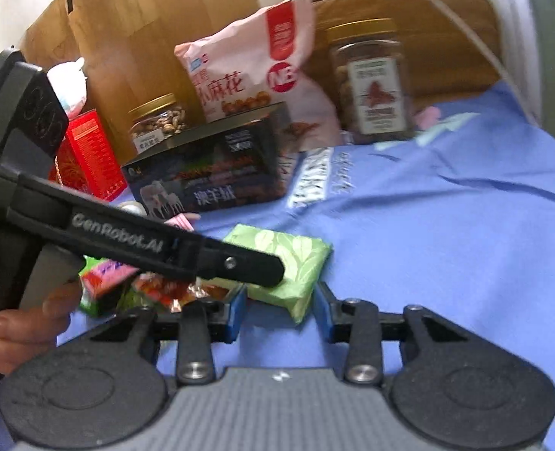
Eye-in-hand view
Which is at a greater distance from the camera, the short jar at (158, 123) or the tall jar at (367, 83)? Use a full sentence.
As for the short jar at (158, 123) and the tall jar at (367, 83), the farther away is the short jar.
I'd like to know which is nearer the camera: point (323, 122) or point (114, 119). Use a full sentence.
In this photo, of point (323, 122) and point (114, 119), the one closer to the camera is point (323, 122).
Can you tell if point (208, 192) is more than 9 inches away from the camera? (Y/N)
Y
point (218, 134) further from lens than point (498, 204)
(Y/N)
Y
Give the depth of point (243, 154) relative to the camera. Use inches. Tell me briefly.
The camera depth at point (243, 154) is 11.3 inches.
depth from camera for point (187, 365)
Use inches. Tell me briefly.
Point (187, 365) appears at a camera distance of 2.3 inches.
